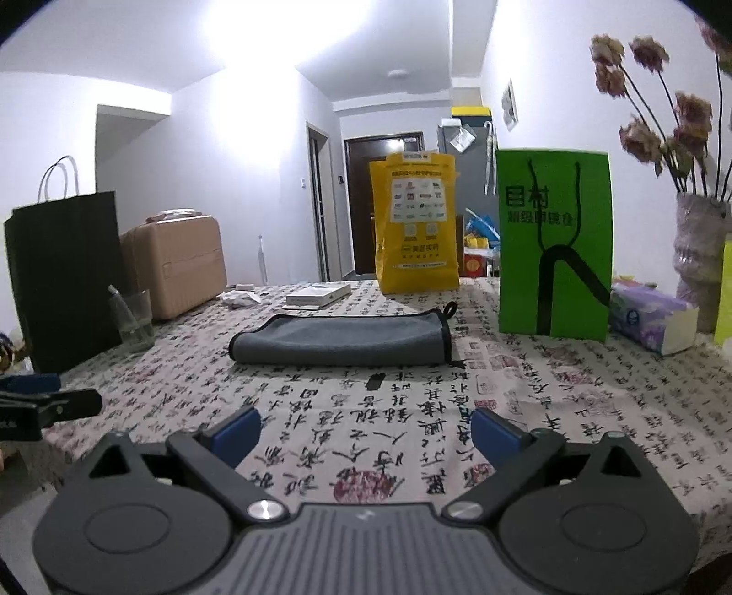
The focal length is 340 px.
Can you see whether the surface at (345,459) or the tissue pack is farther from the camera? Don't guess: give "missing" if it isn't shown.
the tissue pack
